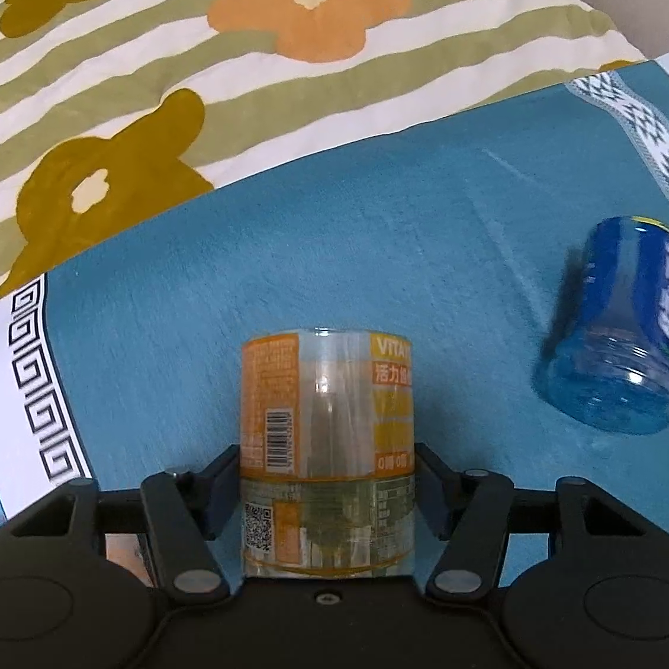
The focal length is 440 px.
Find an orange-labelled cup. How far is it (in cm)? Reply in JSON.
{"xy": [328, 453], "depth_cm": 11.6}
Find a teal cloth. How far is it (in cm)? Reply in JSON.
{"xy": [337, 251], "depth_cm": 20.8}
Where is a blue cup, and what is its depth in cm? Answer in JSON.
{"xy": [627, 322], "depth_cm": 14.6}
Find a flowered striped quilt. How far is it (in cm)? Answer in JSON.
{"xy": [219, 62], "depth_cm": 44.1}
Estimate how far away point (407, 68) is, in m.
0.449
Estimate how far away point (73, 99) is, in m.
0.426
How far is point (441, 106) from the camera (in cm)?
43.7
